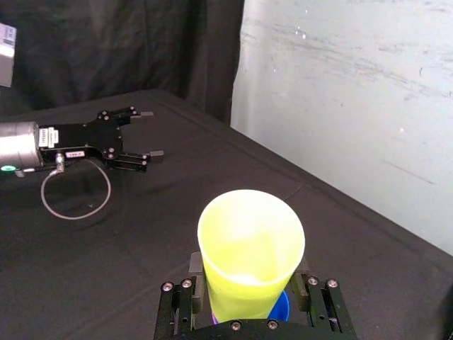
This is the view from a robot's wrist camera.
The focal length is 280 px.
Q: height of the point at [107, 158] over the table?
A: About 108 millimetres.
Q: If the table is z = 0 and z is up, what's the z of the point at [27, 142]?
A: About 134 millimetres.
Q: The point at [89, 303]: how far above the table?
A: About 0 millimetres.
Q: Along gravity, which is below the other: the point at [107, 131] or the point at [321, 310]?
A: The point at [107, 131].
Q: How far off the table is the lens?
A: About 312 millimetres.
